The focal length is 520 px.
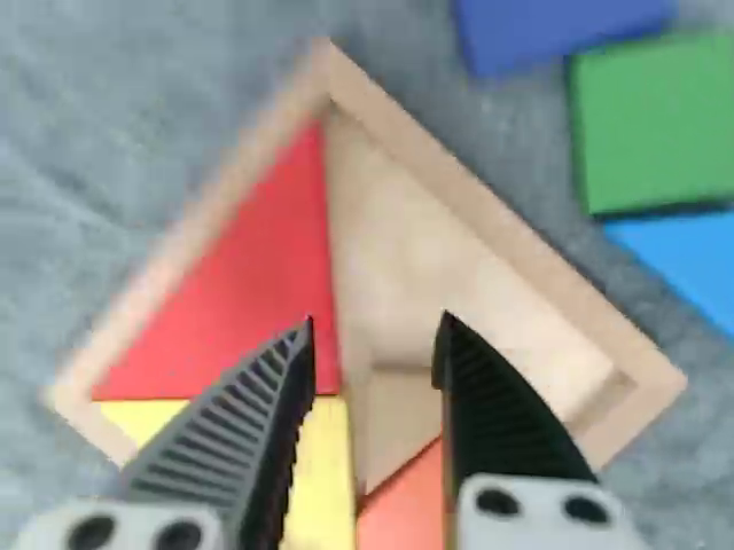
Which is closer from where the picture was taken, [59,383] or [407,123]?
[407,123]

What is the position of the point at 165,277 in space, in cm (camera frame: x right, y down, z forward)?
(-5.3, 0.1, 13.6)

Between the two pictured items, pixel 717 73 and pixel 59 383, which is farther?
pixel 59 383

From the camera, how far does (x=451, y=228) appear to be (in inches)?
5.22

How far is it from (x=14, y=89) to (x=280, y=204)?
0.266ft

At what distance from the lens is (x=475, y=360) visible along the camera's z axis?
11.0cm

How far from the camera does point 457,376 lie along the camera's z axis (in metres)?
0.106

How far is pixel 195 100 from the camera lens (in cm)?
13.5

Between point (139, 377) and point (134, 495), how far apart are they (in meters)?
0.070

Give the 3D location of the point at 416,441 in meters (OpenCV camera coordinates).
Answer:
(0.013, 0.044, 0.136)

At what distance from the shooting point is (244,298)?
0.441 ft

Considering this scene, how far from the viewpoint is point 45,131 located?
0.462 feet

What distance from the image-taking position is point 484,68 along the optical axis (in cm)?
11.7

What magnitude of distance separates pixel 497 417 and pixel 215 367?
78 mm

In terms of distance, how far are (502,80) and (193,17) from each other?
79mm

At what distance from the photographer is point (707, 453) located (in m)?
0.138

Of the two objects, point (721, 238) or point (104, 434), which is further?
point (104, 434)

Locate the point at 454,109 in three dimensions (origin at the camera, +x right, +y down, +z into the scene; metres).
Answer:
(0.022, -0.041, 0.129)

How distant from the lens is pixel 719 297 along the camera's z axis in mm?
123

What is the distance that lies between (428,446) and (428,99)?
0.293 feet

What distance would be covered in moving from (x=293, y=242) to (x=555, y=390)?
0.079 m
